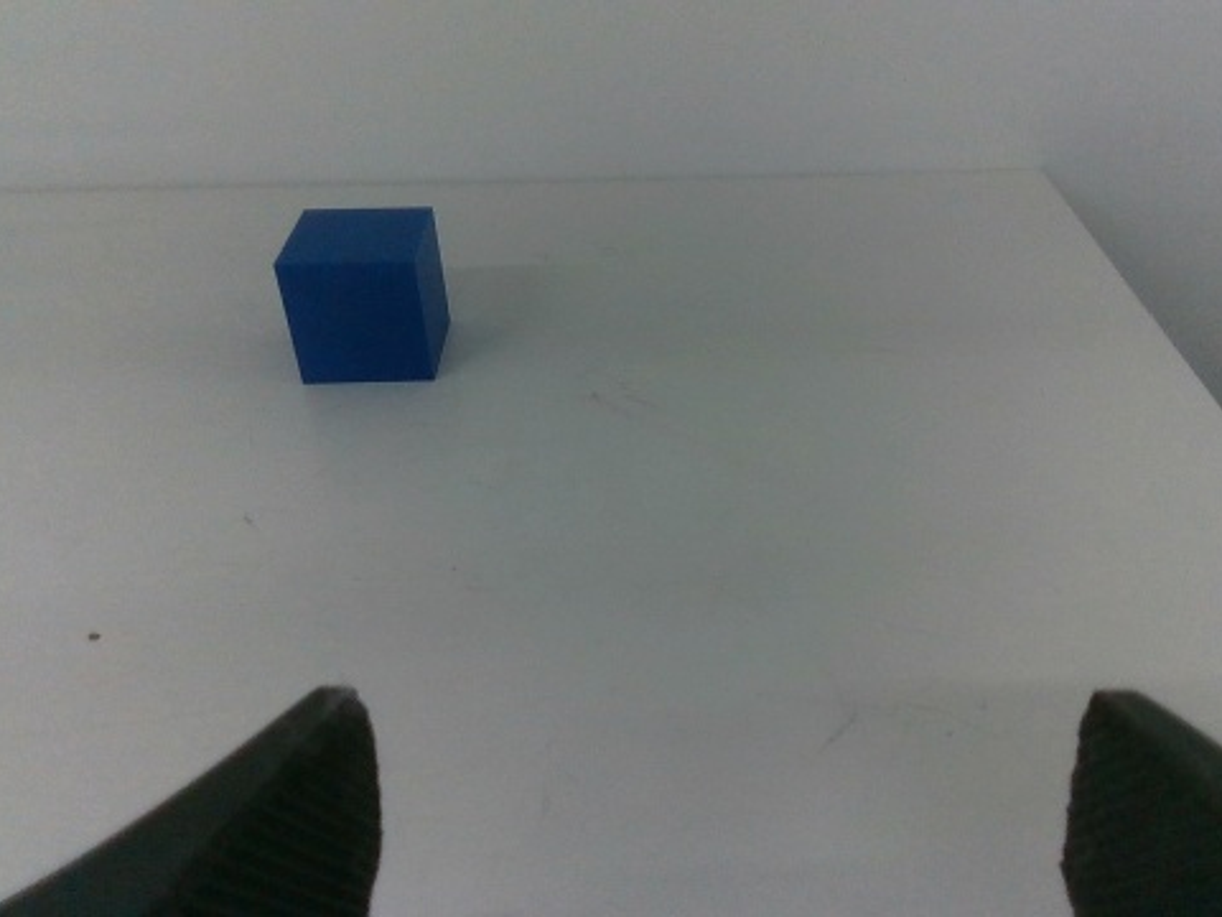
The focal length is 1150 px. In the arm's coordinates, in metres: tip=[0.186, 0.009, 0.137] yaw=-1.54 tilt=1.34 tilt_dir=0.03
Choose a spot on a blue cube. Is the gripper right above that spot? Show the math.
Blue cube: at (365, 296)
Where the gripper would land: below the image
Offset right in the image ≈ -0.120 m
Offset up in the image ≈ 0.312 m
Image right, in the arm's axes = (cos(yaw), sin(yaw)) = (cos(-1.54), sin(-1.54)) = (0.031, -1.000)
Image up, in the arm's axes = (-sin(yaw), cos(yaw)) = (1.000, 0.031)
Move = offset right · image right + offset up · image up = -0.120 · (0.031, -1.000) + 0.312 · (1.000, 0.031) = (0.308, 0.130) m
New position = tip + move = (0.186, 0.009) + (0.308, 0.130) = (0.494, 0.139) m
Length of the move = √(0.308² + 0.130²) = 0.334 m
Lined up (within 0.02 m)? 0.334 ≥ 0.02, so no
